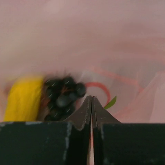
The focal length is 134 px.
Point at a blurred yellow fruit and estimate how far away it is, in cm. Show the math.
Location: (23, 99)
Edges: (7, 96), (40, 101)
Size in pixels = √((40 − 7)² + (101 − 96)²) = 33 px
Physical size ≈ 4.9 cm
Depth = focal length × physical size ÷ size in pixels = 134 × 4.9 ÷ 33 = 19.9 cm
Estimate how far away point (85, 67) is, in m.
0.227
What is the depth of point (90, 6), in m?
0.223
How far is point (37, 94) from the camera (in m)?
0.211
